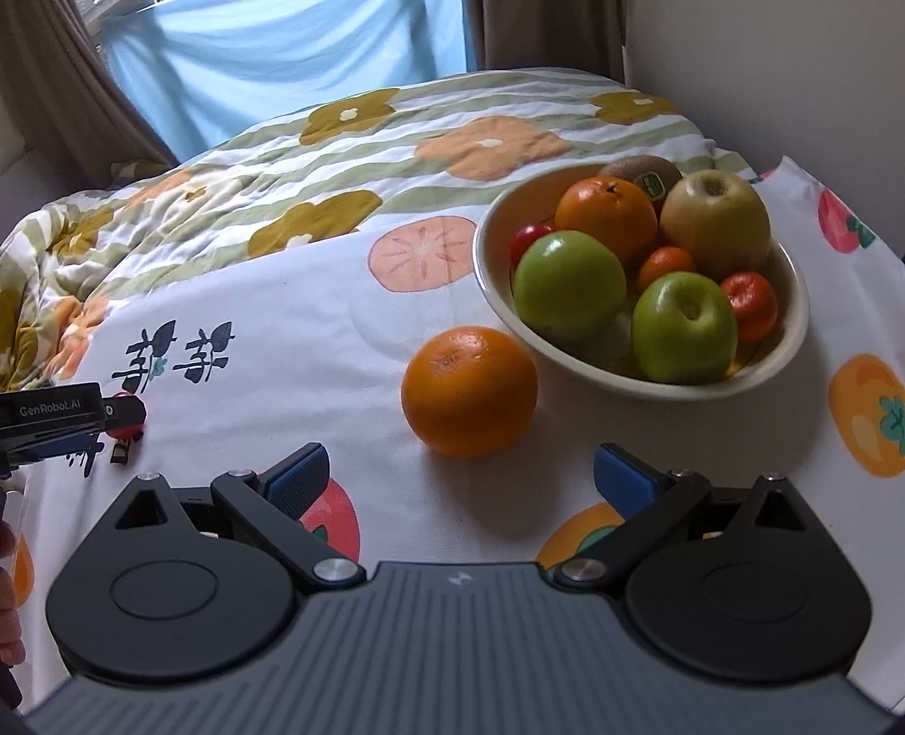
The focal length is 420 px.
If the photo were flipped upside down, which of the smaller orange at (671, 259) or the large round orange at (469, 386) would end up nearer the bottom edge?
the smaller orange
Starting at the large round orange at (469, 386) and applying the offset to the smaller orange at (671, 259) twice, on which side of the smaller orange at (671, 259) do you land, right or left?
right
To widen the gap between the large round orange at (469, 386) and the bright green apple at (683, 320) by nudging only the bright green apple at (683, 320), which side of the bright green apple at (683, 320) do you touch, right or left, in the camera's view?
left
Splitting the image down the middle, would the right piece hold less or more of the bright green apple at (683, 320) than the left piece?
more
Would the smaller orange at (671, 259) be on the right or left hand side of a person looking over the camera's shoulder?
right
